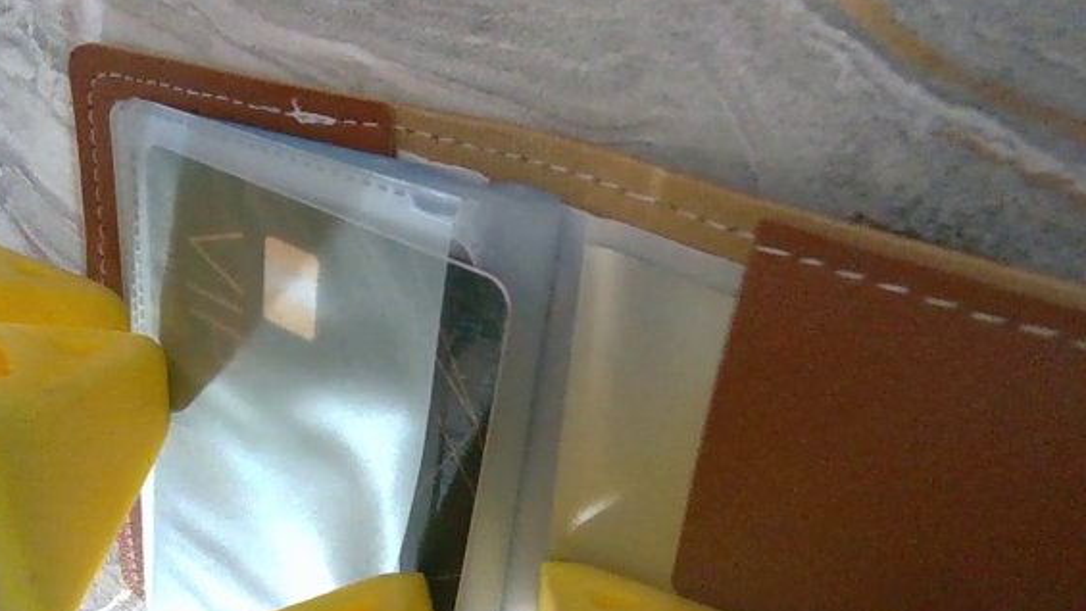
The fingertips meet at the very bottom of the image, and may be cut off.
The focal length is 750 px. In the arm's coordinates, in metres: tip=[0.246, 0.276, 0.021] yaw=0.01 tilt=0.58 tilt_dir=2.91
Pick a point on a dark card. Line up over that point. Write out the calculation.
Dark card: at (462, 404)
Spot straight below the gripper: (482, 602)
Gap right in the picture: about 0.000 m
Gap up in the picture: about 0.029 m
Picture right, in the arm's axes = (cos(yaw), sin(yaw)) = (cos(0.01), sin(0.01)) = (1.000, 0.010)
Picture up, in the arm's axes = (-sin(yaw), cos(yaw)) = (-0.010, 1.000)
Move = gap right * picture right + gap up * picture up = 0.000 * (1.000, 0.010) + 0.029 * (-0.010, 1.000) = (0.000, 0.029) m
Target = tip + move = (0.246, 0.276) + (0.000, 0.029) = (0.246, 0.305) m
Distance to move = sqrt(0.000^2 + 0.029^2) = 0.029 m
Lined up before the move (within 0.02 m)? 0.029 >= 0.02, so no
